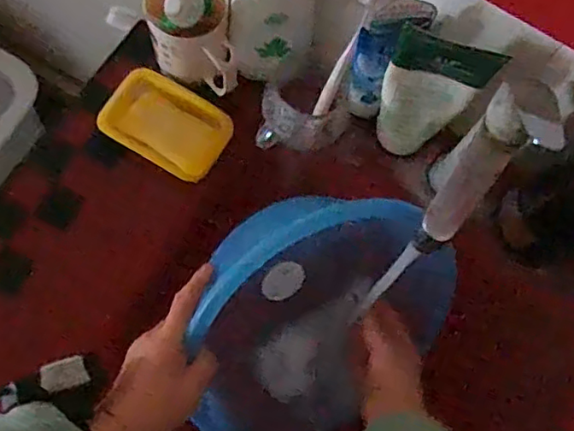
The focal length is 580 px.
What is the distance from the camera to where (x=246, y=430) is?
61.8 centimetres

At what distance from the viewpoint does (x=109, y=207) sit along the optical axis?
2.009ft

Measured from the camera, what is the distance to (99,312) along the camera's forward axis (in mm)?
598

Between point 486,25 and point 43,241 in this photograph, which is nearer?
point 486,25

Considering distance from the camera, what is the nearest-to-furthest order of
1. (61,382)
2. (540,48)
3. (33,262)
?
(61,382) < (540,48) < (33,262)

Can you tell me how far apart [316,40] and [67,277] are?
35.4cm

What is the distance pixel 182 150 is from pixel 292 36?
163 millimetres

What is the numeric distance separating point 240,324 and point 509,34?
382 mm

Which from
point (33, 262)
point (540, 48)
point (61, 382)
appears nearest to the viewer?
point (61, 382)

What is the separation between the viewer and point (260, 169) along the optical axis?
650 mm

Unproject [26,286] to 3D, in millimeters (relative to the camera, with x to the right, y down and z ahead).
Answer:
(-265, 73, 589)

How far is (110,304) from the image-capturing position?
60.2 cm

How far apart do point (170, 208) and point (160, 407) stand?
22.9 cm

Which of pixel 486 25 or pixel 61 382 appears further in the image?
pixel 486 25

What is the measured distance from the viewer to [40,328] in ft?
1.918

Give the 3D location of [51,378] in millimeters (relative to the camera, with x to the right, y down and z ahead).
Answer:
(-171, 118, 420)

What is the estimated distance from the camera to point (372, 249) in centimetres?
62.6

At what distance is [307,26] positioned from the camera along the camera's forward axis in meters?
0.589

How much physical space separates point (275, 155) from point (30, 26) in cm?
82.0

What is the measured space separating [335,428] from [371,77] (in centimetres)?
37.2

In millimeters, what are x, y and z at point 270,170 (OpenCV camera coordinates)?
(-19, -51, 655)

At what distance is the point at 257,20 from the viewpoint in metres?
0.560
